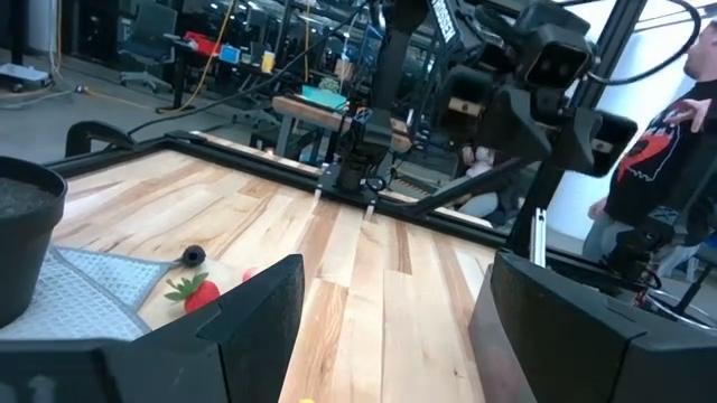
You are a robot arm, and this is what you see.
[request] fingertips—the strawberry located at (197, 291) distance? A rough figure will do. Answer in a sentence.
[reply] It's 11 inches.
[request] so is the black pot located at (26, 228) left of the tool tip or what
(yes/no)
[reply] Yes.
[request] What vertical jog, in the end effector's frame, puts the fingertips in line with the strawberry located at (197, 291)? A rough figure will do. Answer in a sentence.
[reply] It's 5 inches down in the gripper's frame.
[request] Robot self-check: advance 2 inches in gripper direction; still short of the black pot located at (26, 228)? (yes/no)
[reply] Yes.
